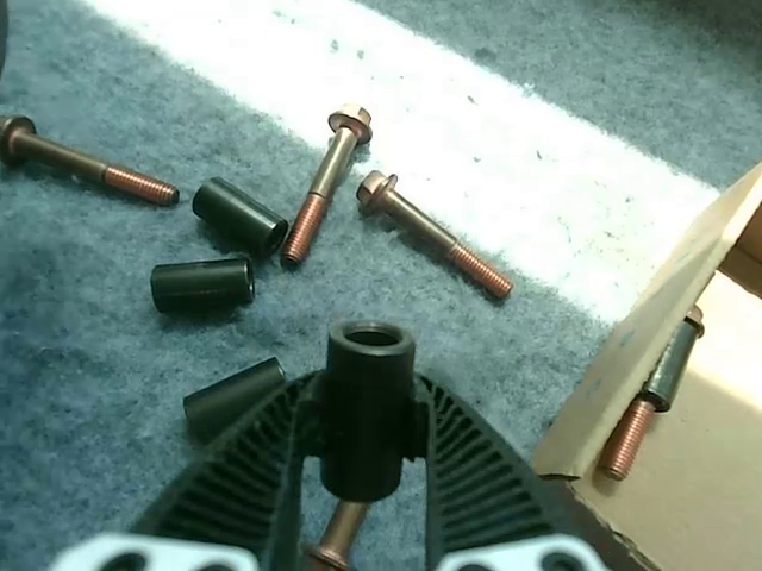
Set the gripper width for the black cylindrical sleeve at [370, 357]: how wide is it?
20 mm

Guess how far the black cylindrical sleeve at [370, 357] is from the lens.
112 mm

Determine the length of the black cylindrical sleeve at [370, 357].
41 mm

